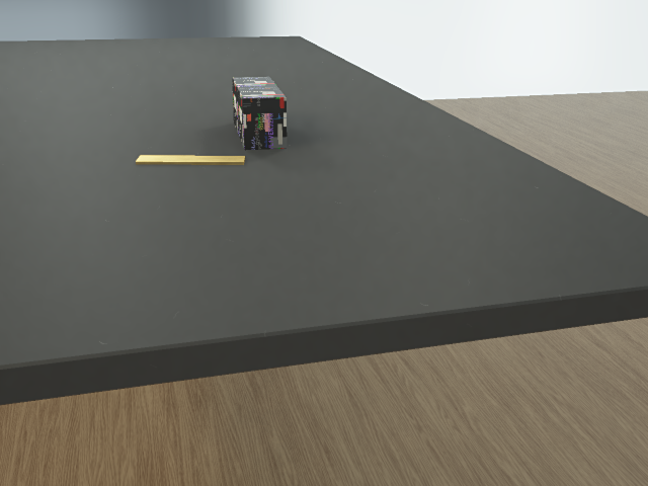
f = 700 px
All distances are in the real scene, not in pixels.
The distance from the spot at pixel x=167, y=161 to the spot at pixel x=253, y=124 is 12.6 cm.
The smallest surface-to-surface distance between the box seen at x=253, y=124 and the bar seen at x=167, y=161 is 3.9 cm.
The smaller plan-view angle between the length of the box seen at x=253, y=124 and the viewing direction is 12 deg.
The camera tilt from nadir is 67 deg.
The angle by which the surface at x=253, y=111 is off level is 90 deg.
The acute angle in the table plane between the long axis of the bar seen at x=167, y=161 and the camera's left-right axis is 2 deg.
